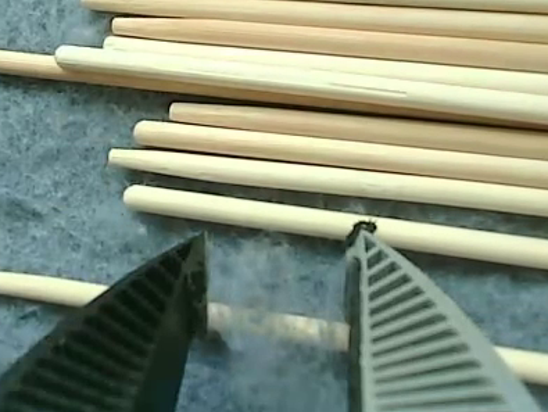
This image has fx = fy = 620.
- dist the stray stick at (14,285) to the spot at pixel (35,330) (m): 0.012
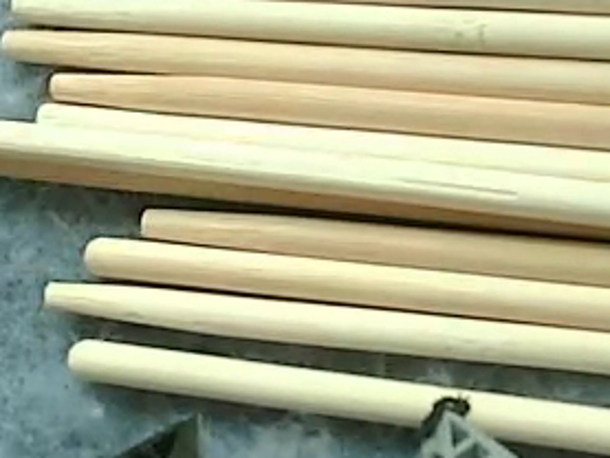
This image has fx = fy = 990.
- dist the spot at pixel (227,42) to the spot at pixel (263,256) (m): 0.031
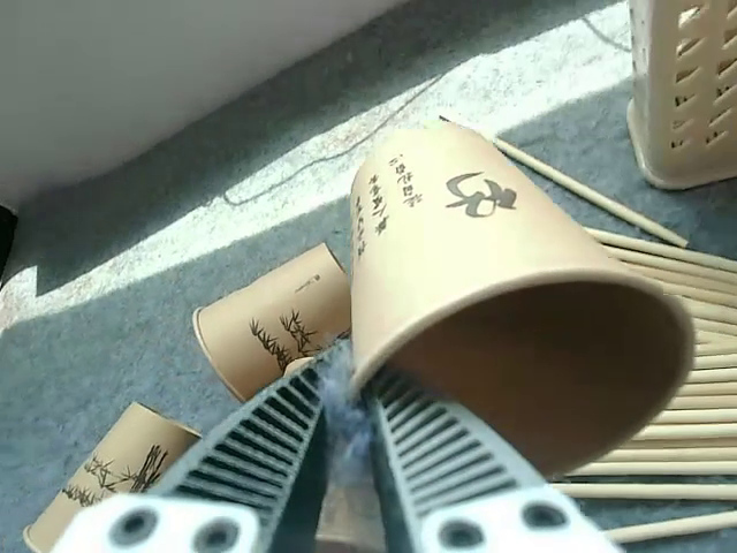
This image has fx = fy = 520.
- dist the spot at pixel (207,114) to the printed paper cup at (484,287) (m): 0.488
